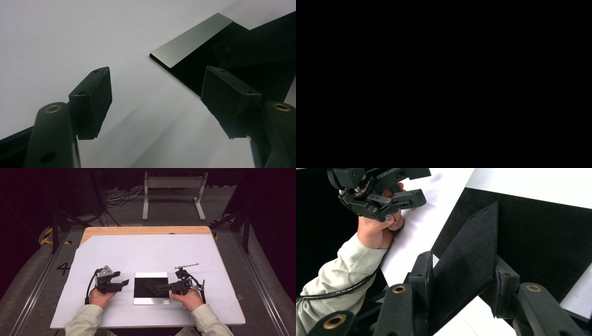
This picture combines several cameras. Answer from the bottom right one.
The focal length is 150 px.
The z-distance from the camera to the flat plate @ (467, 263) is 9 centimetres.
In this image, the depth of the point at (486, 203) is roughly 18 centimetres.
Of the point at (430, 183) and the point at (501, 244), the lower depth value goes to the point at (501, 244).
